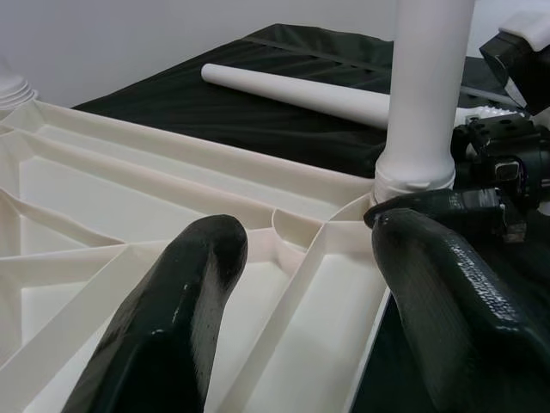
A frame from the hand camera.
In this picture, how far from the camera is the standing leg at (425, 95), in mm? That's 194 millimetres.
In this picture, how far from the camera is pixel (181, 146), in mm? That's 323 millimetres.
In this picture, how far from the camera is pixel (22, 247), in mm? That's 251 millimetres.
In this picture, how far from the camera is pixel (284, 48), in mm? That's 569 millimetres.
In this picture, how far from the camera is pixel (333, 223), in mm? That's 222 millimetres.
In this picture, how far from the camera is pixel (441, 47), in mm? That's 178 millimetres.
